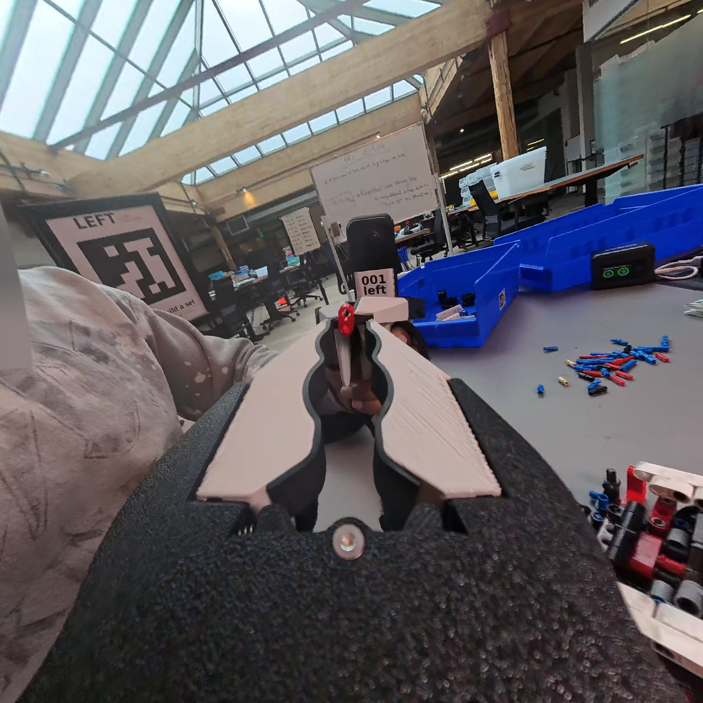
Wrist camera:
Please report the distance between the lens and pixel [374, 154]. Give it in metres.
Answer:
2.243
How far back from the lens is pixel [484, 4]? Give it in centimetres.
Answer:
420.7
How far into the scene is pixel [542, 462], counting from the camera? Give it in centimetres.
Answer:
7.0
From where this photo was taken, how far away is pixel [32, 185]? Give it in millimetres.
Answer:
4241
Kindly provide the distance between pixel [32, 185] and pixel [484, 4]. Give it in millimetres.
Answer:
6986
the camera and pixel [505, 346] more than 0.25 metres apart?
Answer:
yep
